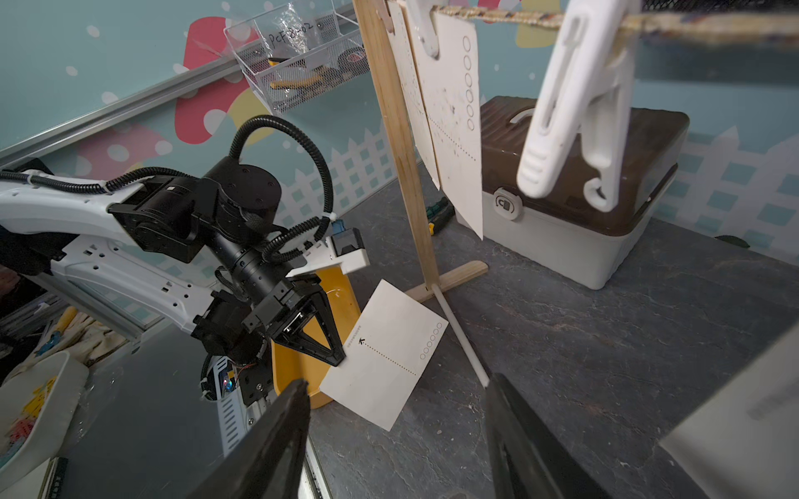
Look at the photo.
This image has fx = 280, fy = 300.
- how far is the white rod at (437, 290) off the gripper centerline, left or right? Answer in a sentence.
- Laterally, the white rod at (437, 290) lies away from the gripper tips by 81 mm to the right.
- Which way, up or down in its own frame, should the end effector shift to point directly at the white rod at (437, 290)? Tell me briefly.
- Move the gripper down.
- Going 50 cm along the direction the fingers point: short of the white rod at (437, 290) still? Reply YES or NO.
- NO
